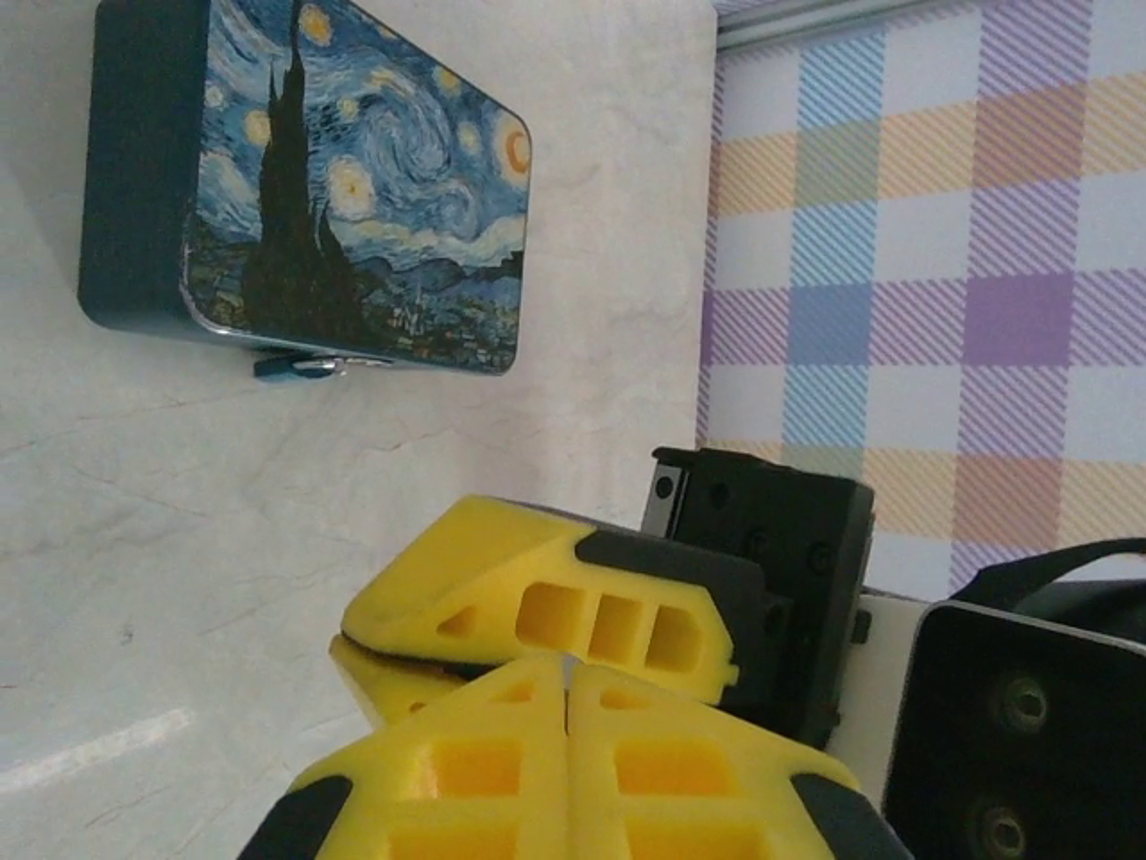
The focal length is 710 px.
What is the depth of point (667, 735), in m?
0.071
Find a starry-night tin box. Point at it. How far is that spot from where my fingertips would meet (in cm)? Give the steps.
Where the fingertips would meet: pixel (568, 698), depth ≈ 9.3 cm
Starry-night tin box: pixel (305, 187), depth ≈ 24.5 cm
Ahead = object depth - fingertip depth = 24.5 - 9.3 = 15.2 cm
Right of the fingertips ≈ -9.1 cm
Down from the fingertips ≈ -12.1 cm
Straight-line distance = √(ahead² + right² + down²) = √(15.2² + (-9.1)² + (-12.1)²) = 21.5 cm
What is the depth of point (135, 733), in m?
0.280
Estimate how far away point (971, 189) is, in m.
0.696
